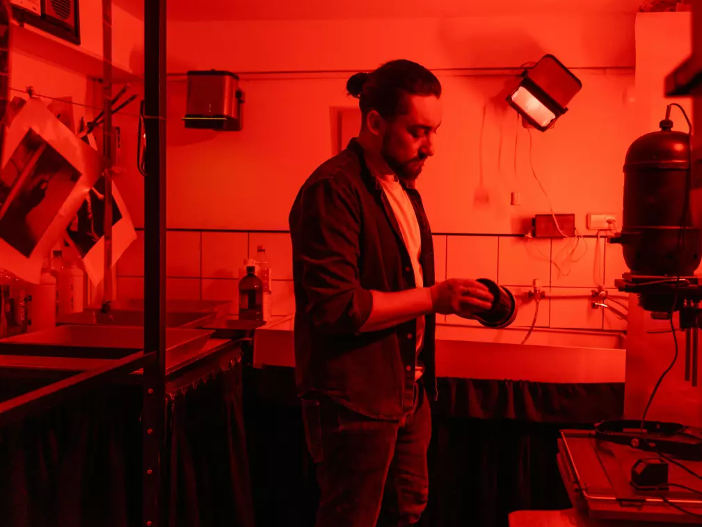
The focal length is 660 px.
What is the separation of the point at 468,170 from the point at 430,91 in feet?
4.01

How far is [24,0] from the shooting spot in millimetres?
2034

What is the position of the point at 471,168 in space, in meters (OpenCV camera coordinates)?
(0.48, -0.38, 2.64)

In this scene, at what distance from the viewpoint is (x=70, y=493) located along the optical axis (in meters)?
1.53

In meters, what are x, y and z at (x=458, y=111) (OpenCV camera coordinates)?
(0.43, -0.61, 2.63)

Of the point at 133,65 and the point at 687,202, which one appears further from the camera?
the point at 133,65

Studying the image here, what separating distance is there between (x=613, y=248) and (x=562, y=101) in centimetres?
59

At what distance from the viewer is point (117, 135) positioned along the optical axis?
2.62m

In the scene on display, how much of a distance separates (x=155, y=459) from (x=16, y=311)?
3.84 feet

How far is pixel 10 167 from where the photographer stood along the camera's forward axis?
716 millimetres

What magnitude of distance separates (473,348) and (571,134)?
3.43 feet

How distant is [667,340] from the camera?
2283mm

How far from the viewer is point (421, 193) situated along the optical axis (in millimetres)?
2646

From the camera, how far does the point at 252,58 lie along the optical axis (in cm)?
274

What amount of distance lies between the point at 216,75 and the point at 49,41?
2.01 feet

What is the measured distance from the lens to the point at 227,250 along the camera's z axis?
2.76m

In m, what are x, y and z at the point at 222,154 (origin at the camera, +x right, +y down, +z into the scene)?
(-0.54, -0.46, 2.78)

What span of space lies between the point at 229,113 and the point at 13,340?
123cm

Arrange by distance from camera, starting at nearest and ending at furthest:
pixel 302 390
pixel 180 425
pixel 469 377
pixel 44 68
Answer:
pixel 302 390
pixel 180 425
pixel 469 377
pixel 44 68

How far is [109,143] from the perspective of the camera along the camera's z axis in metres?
0.92

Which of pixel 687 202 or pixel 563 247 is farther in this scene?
pixel 563 247

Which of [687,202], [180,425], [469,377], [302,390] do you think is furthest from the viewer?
[469,377]

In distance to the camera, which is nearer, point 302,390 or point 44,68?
point 302,390
